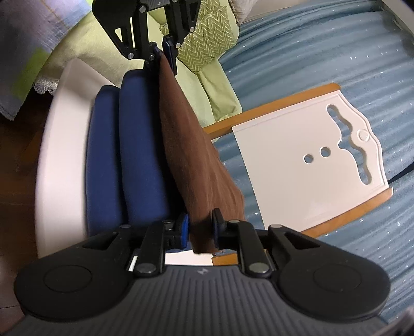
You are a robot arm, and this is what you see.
closest between the spot at pixel (343, 110) and the blue star-patterned cover @ (335, 51): The spot at pixel (343, 110)
depth order the spot at pixel (274, 9) vs the spot at pixel (252, 240) - farther: The spot at pixel (274, 9)
the spot at pixel (222, 37) vs the spot at pixel (343, 120) closest: The spot at pixel (343, 120)
sensor-to-spot at pixel (315, 107) distance: 0.50m
the spot at pixel (222, 94) z distance from camera: 1.08m
distance from the spot at pixel (343, 110) to the blue star-patterned cover @ (335, 51): 1.20m
